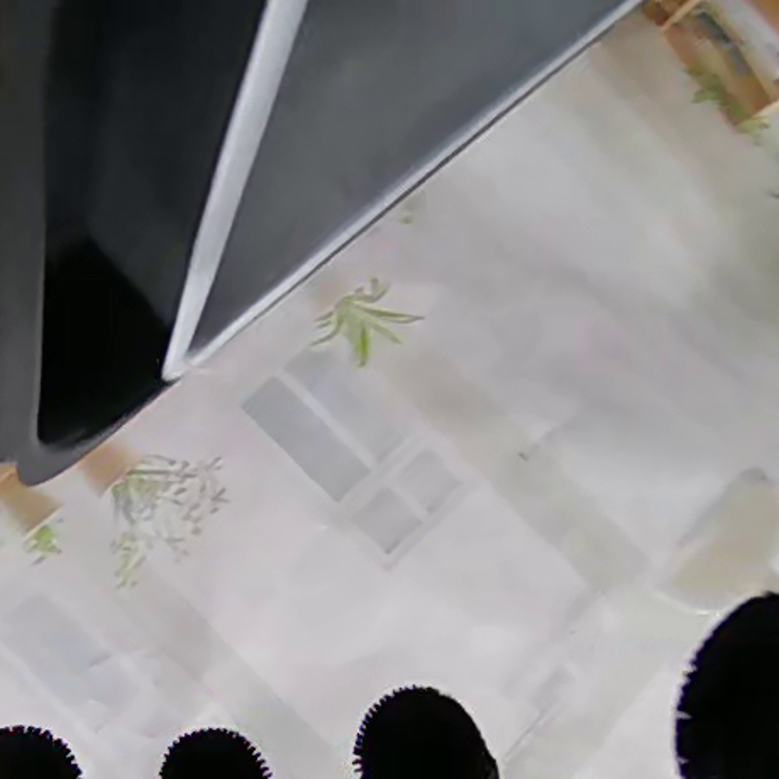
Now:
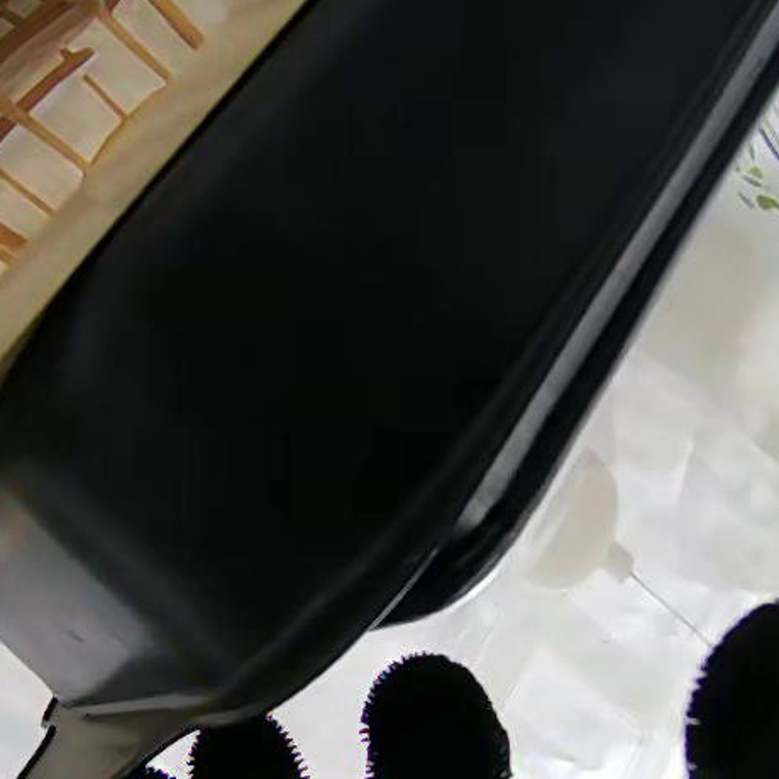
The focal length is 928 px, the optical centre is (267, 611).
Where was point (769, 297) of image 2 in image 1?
out of view
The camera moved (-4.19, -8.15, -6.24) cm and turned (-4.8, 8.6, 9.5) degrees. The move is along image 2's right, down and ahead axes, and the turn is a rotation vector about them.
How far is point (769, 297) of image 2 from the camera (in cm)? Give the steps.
In image 1: out of view, so can't triangulate
Depth by eye ~ 95.6 cm
